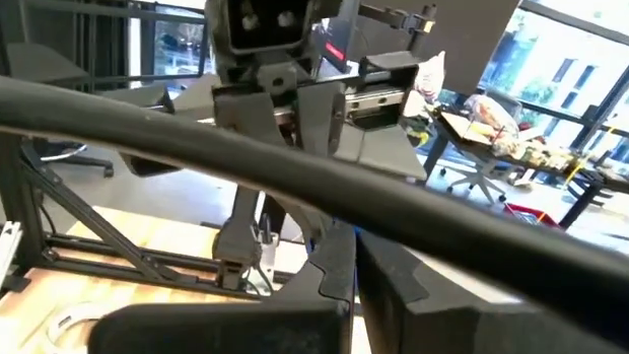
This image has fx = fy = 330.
Q: Estimate depth: point [107, 162]. I need it in metres.
A: 2.01 meters
Q: Quick one: depth of point [458, 171]? I need it in metres.
A: 3.29 meters
Q: Need depth of point [569, 120] from the camera. I need it in metres.
A: 3.38 meters
Q: Check: point [151, 226] nearer than 2 meters to camera? Yes or no?
A: Yes
